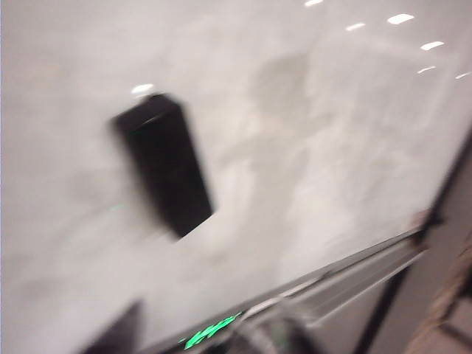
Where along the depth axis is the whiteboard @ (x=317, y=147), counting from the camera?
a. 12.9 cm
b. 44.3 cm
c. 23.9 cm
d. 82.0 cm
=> b
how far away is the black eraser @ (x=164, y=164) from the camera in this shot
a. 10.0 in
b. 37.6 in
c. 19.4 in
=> a
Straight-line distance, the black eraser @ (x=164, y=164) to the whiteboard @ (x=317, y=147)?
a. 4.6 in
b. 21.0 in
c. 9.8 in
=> c
